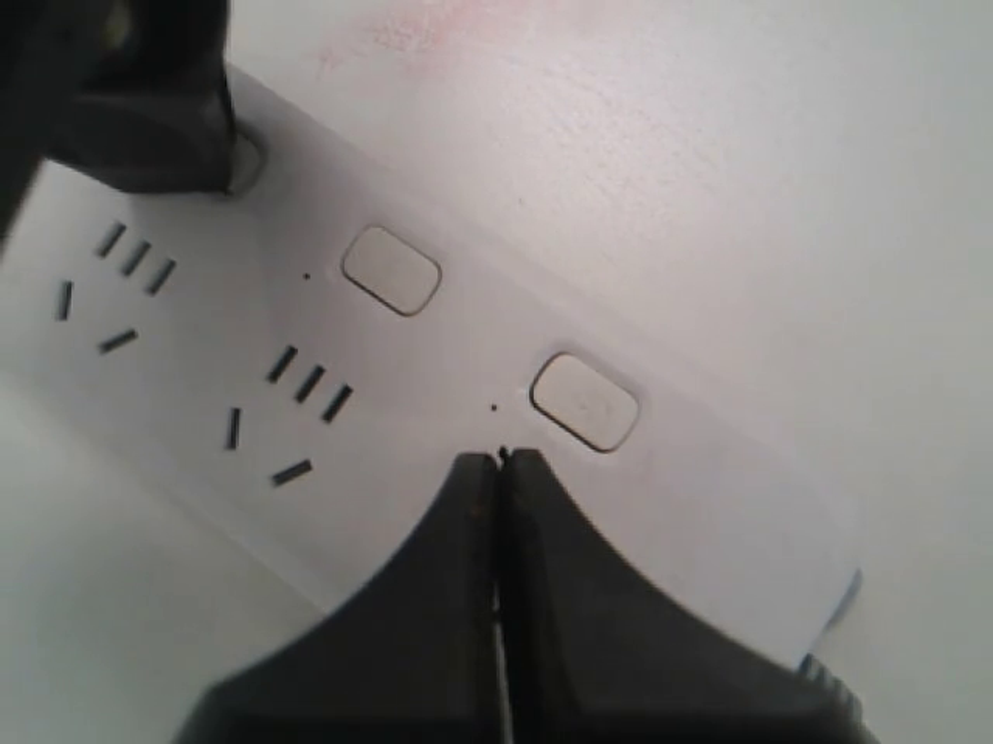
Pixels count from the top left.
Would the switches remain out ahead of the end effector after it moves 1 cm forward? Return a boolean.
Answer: true
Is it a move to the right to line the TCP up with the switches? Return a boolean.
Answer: true
